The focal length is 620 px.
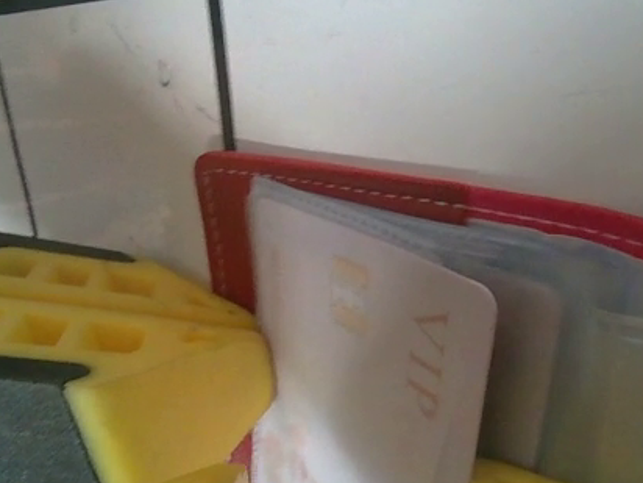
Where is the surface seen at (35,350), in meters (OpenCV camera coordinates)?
(-0.045, 0.017, 0.096)

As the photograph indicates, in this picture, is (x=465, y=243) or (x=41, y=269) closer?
(x=465, y=243)

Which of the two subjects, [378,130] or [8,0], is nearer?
[378,130]

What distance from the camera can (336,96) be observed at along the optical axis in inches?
3.91

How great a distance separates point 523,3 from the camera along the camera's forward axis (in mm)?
76

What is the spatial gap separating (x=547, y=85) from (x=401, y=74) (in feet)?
0.07

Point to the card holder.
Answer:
[348,182]

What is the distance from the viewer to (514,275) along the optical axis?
3.05 inches

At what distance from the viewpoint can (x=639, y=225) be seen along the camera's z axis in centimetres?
7.2

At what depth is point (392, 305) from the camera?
0.09m

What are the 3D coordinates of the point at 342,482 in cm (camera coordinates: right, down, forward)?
(0.4, 4.2, 10.5)

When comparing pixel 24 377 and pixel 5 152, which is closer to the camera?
pixel 24 377

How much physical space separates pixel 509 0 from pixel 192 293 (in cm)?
8.2

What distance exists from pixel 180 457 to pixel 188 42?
0.251ft

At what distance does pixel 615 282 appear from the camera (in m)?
0.07

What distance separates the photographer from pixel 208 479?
0.268ft

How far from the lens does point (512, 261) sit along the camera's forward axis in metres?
0.08

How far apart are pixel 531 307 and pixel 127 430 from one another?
6.2 cm
